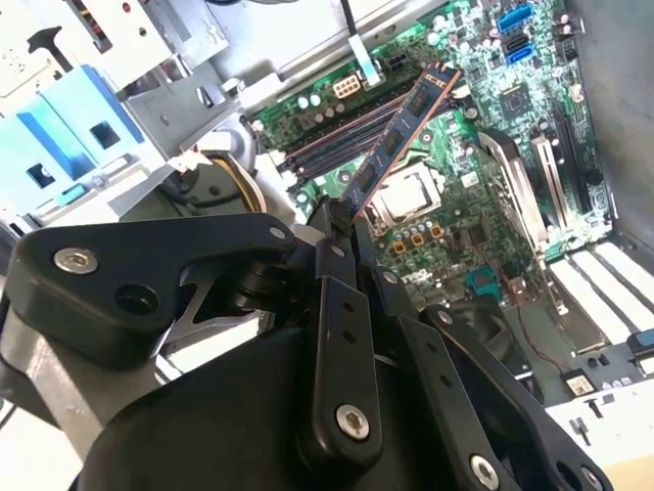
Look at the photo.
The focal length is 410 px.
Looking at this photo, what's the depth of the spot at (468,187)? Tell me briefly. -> About 35.3 cm.
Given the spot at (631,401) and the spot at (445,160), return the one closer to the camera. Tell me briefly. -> The spot at (631,401), it seems.
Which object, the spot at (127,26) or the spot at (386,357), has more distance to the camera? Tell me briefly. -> Farther: the spot at (127,26)
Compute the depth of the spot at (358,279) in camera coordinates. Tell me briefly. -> I'd estimate 12.5 cm.
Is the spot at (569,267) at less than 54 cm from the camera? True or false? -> true
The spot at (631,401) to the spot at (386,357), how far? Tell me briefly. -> Somewhere around 24.7 cm.
